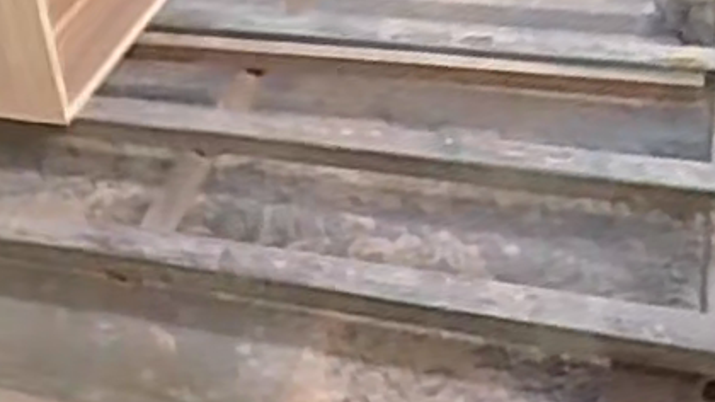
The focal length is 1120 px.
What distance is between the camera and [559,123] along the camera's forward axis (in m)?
1.50

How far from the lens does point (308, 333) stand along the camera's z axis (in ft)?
4.02

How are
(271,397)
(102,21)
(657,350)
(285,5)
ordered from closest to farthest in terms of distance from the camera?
(657,350) → (271,397) → (102,21) → (285,5)

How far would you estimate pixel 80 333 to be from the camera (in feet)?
3.93

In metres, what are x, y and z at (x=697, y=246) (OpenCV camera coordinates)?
(0.377, 0.051, 1.286)

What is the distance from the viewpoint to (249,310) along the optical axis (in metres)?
1.25

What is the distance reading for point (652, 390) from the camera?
41.11 inches

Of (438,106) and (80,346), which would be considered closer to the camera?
(80,346)

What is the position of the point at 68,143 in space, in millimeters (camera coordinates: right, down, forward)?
(-392, -78, 1491)

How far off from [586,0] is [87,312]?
939 mm

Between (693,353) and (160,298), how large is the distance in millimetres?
562

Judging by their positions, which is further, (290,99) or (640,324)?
(290,99)

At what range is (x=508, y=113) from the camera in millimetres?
1524

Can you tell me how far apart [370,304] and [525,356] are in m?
0.19

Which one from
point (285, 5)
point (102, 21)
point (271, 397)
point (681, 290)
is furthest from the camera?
point (285, 5)

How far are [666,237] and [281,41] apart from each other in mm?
530

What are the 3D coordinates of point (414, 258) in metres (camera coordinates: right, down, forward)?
(0.064, 0.066, 1.290)

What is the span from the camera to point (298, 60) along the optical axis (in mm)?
1501

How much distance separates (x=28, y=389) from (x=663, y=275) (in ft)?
2.29

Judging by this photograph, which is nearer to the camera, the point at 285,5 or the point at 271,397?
the point at 271,397

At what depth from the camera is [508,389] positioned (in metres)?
1.15

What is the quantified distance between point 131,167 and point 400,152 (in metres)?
0.37

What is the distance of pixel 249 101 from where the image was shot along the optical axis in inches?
56.19
